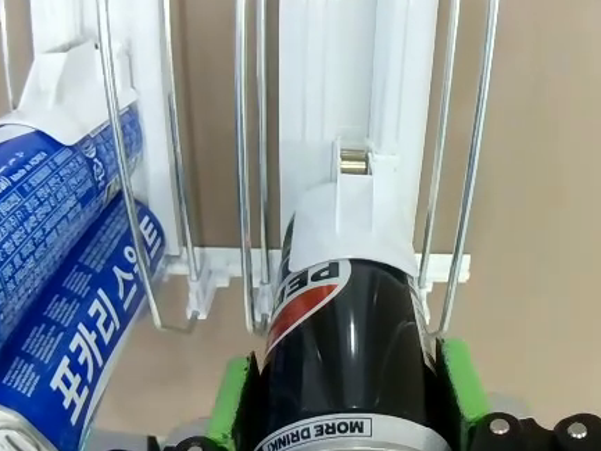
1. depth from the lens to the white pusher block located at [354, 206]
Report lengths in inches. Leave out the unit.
7.1
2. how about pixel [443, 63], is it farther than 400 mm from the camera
no
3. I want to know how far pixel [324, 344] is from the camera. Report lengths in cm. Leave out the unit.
12.6
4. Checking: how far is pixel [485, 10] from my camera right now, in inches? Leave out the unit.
7.6
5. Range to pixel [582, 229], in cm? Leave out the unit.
24.1
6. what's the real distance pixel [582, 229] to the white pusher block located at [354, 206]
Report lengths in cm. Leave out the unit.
14.6
